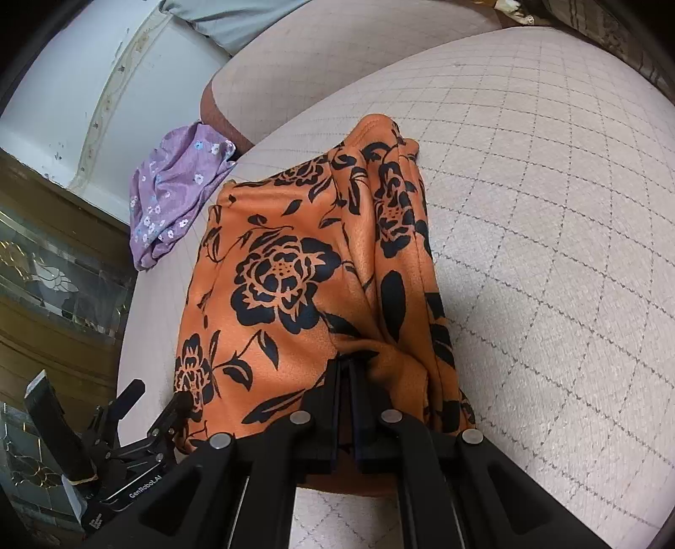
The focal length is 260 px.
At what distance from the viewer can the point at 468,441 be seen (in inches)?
2.44

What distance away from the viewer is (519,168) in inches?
5.44

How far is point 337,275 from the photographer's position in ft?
0.441

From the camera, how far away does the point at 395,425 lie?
72mm

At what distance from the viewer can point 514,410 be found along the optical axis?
98mm

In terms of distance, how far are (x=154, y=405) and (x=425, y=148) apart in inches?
19.82

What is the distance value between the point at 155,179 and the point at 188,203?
138 mm

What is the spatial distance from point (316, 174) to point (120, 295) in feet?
4.090

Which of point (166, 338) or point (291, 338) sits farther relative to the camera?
point (166, 338)

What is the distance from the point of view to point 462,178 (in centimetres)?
16.4

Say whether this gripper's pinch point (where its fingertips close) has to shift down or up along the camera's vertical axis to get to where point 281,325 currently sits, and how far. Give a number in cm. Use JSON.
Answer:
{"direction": "up", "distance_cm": 2.1}

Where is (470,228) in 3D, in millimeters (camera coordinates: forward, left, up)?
(149, -82, 45)

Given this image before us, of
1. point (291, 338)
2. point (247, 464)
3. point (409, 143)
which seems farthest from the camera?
point (409, 143)

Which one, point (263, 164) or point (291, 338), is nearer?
point (291, 338)

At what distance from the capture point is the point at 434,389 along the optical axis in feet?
0.291

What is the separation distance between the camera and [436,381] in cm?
9.0

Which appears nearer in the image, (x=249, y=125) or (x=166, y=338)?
(x=166, y=338)

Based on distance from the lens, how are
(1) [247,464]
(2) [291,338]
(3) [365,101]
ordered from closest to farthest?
(1) [247,464] < (2) [291,338] < (3) [365,101]

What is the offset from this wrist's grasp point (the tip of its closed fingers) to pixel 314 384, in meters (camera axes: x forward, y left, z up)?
(-0.008, 0.015, -0.005)

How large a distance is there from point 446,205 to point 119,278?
136.2 cm

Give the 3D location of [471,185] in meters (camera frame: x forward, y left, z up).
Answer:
(0.159, -0.092, 0.081)

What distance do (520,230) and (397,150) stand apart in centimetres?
9.4

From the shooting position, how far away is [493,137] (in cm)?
15.9

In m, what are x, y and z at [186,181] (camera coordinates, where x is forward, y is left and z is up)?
(0.470, 0.356, 0.263)

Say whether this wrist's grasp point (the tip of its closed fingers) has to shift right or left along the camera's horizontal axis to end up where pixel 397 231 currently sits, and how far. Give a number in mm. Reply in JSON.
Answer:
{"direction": "right", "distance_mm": 26}

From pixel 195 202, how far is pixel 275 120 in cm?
25.2

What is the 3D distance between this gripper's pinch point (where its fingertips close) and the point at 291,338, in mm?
33
